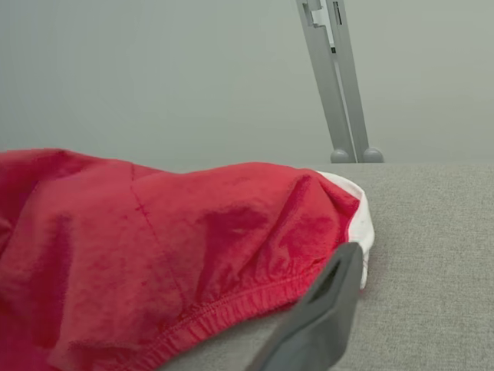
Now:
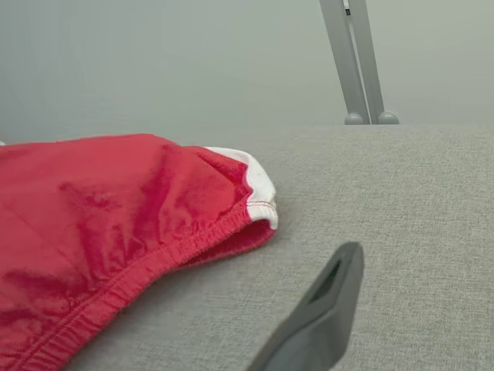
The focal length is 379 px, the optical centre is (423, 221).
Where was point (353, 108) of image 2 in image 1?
[338, 144]
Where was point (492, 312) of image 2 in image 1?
[464, 346]
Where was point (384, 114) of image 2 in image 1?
[369, 150]
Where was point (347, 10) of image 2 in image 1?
[333, 48]
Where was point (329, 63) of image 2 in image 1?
[315, 102]
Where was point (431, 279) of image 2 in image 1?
[408, 315]
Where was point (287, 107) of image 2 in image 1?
[274, 143]
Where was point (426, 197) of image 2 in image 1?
[405, 234]
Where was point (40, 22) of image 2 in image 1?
[31, 60]
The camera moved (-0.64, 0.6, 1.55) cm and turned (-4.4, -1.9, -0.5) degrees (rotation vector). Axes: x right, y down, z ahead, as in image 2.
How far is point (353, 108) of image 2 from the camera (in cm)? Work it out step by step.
In image 1: (338, 144)
Lens distortion: small
With the camera's turn undone = (338, 144) rotated by (4.4, 1.9, 0.5) degrees = (350, 113)
Shift in y = 113 - 108 = 5 px, too small to triangulate
Estimated depth ≈ 75.2 cm
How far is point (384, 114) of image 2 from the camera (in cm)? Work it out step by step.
In image 1: (369, 150)
Lens distortion: small
With the camera's turn undone = (369, 150) rotated by (4.4, 1.9, 0.5) degrees = (382, 119)
Shift in y = 119 - 114 = 5 px, too small to triangulate
Estimated depth ≈ 74.9 cm
